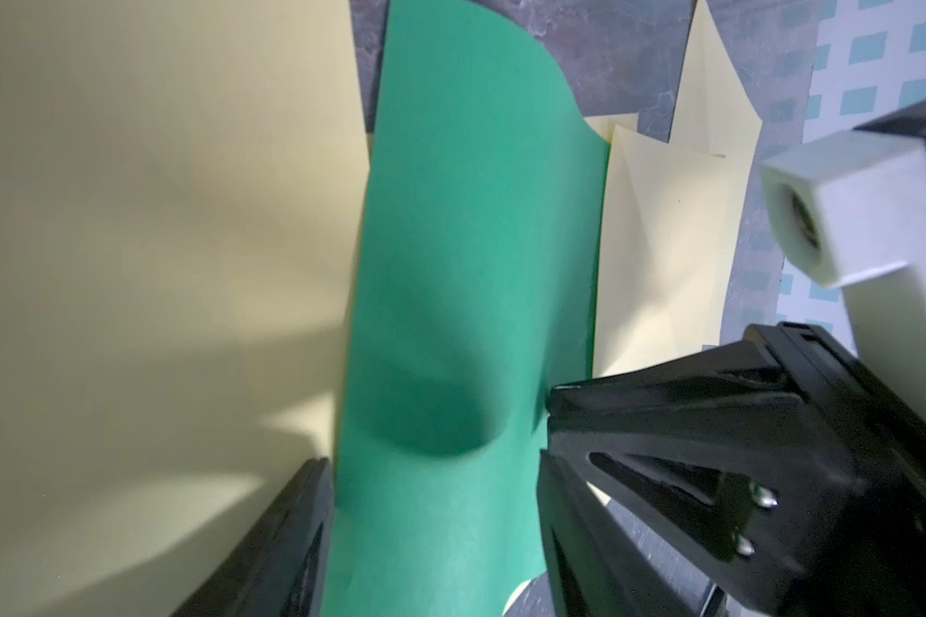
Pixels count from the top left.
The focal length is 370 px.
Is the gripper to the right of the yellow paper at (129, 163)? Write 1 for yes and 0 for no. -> 1
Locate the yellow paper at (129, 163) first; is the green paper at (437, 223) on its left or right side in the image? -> right
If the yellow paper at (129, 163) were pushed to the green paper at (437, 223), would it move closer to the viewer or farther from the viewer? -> farther
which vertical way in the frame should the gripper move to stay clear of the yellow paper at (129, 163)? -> down
